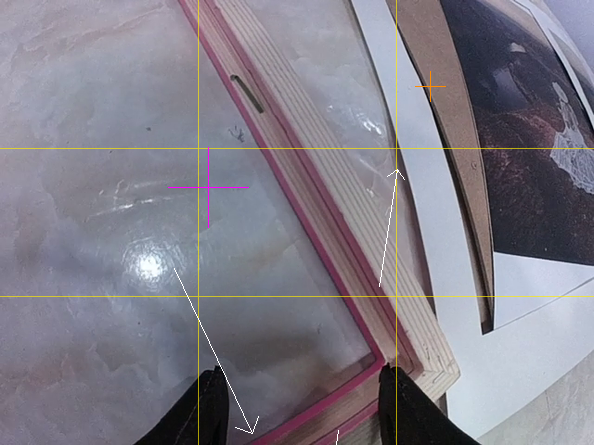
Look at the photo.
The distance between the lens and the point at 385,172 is 14cm.
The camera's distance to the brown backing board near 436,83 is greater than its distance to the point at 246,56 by 3cm.
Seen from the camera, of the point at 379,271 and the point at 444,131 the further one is the point at 444,131.
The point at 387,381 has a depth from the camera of 9cm.
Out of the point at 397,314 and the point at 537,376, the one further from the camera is the point at 537,376.
